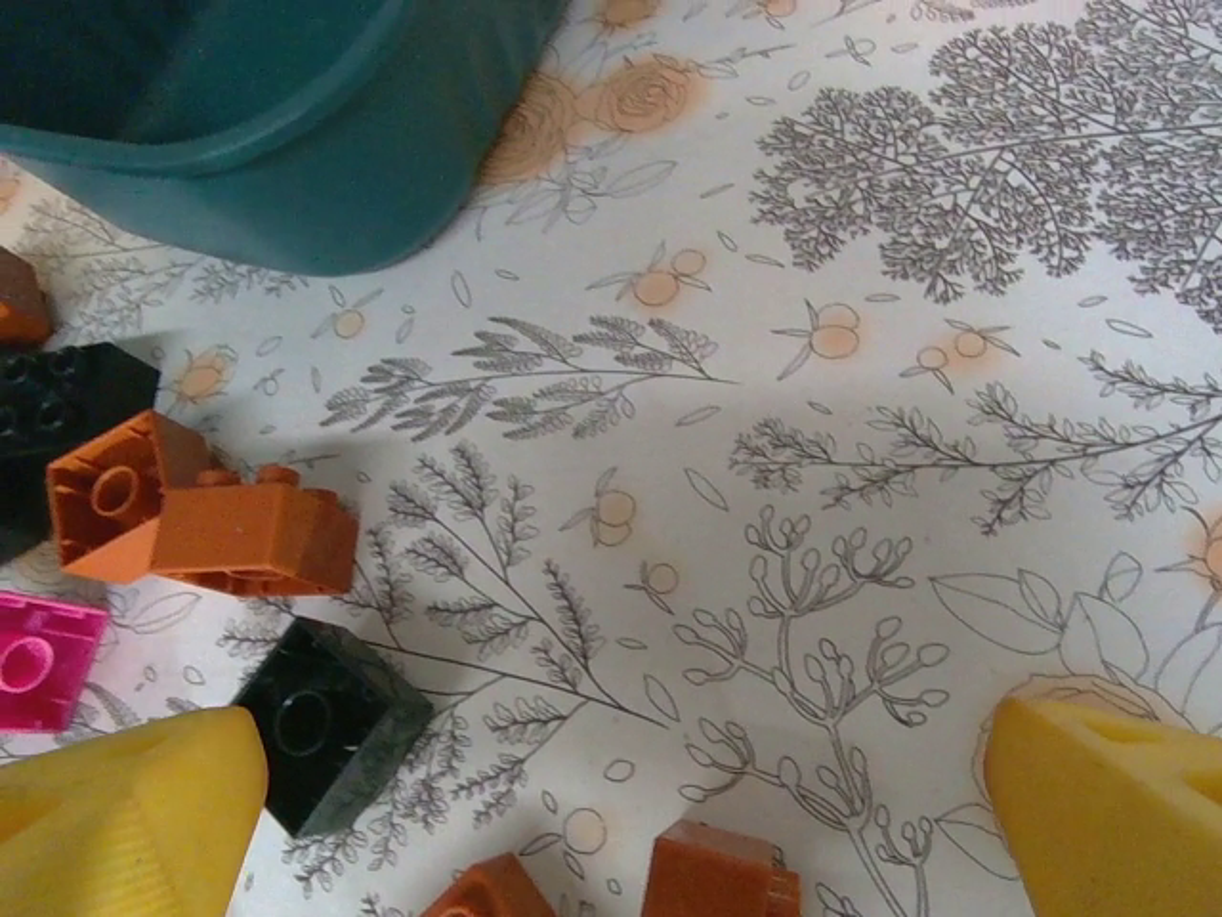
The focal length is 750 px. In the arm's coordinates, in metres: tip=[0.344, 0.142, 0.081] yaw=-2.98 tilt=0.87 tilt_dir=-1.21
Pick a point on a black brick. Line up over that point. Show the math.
Black brick: pixel (335, 717)
Going straight down, the gripper lands at: (700, 754)
Offset right in the image: about -0.071 m
Offset up in the image: about 0.008 m
Image right, in the arm's axes = (cos(yaw), sin(yaw)) = (cos(-2.98), sin(-2.98)) = (-0.987, -0.161)
Image up, in the arm's axes = (-sin(yaw), cos(yaw)) = (0.161, -0.987)
Move = offset right * image right + offset up * image up = -0.071 * (-0.987, -0.161) + 0.008 * (0.161, -0.987) = (0.071, 0.004) m
Target = tip + move = (0.344, 0.142) + (0.071, 0.004) = (0.415, 0.146) m
Length of the move = sqrt(0.071^2 + 0.004^2) = 0.071 m
Already lined up (within 0.02 m)? 0.071 >= 0.02, so no
